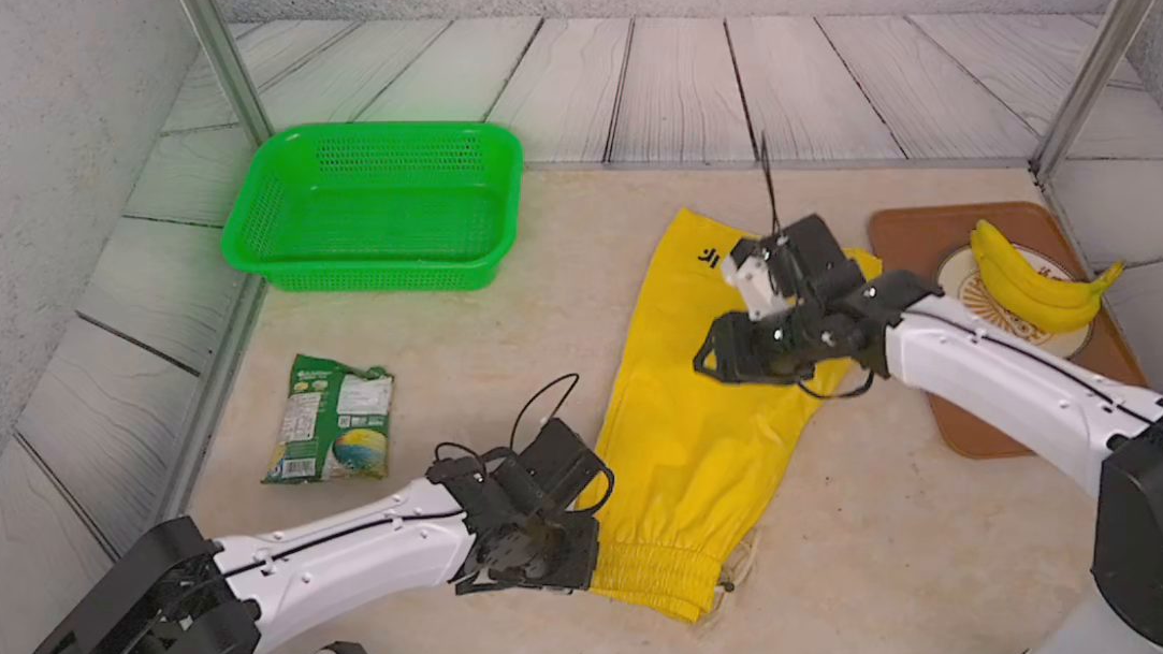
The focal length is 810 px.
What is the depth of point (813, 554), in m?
0.865
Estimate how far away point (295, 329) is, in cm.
106.0
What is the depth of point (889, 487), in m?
0.907
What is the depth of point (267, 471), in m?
0.910
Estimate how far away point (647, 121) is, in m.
1.208
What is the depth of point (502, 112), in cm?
119.9
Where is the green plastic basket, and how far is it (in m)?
(315, 206), 1.180 m
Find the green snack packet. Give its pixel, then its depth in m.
(337, 420), 0.936 m
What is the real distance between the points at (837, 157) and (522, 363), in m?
0.594
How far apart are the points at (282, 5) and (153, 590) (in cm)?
81.1
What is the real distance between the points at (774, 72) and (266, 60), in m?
0.707
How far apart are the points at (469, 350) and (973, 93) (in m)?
0.800
